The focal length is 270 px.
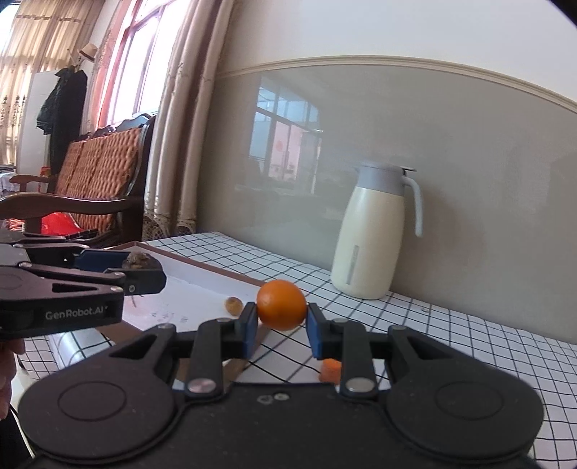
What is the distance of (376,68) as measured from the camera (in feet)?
1.750

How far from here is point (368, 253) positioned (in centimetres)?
49.1

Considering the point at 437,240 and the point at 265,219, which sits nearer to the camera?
the point at 437,240

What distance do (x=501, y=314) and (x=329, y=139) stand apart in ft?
1.973

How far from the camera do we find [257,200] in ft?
2.526

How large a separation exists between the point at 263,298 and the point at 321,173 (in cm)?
56.5

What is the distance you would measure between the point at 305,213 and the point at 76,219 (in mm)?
1232

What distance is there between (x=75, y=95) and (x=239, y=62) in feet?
6.168

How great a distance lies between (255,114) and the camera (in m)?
0.741

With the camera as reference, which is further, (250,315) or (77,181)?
(77,181)

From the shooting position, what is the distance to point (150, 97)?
1236 mm

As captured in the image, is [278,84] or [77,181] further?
[77,181]

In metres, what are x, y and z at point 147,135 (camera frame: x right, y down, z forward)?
(-0.502, -0.405, 0.845)

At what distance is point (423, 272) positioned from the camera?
0.548m

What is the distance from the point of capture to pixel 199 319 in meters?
0.356

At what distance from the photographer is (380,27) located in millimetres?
505

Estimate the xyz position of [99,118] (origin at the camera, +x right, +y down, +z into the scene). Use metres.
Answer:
(-1.399, -0.966, 1.517)

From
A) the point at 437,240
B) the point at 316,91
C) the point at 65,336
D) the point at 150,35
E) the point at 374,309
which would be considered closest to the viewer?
the point at 65,336

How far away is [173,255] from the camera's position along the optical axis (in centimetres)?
46.5

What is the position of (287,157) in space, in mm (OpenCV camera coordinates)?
(12, -238, 702)

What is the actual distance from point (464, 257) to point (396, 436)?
58.8 cm

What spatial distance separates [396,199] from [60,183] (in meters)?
2.244

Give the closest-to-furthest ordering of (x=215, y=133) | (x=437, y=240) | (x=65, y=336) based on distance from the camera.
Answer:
(x=65, y=336) < (x=437, y=240) < (x=215, y=133)
